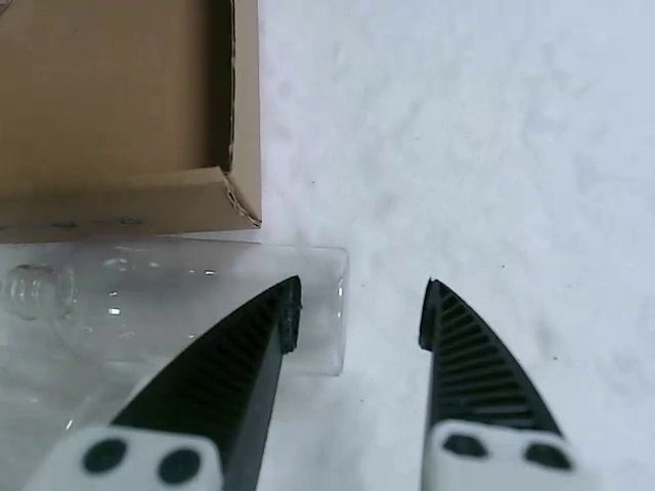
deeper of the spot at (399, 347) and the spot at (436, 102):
spot at (436, 102)
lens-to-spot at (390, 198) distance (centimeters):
18.2
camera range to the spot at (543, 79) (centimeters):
19.4
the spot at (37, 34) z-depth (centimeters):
20.8
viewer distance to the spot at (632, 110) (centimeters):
18.9
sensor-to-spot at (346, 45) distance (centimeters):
20.1
